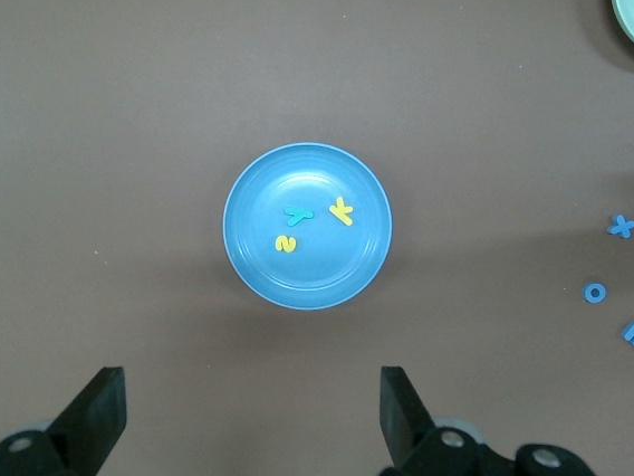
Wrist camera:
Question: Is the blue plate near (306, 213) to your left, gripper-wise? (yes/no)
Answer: no

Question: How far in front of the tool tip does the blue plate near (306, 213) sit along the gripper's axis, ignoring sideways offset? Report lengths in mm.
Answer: 362 millimetres

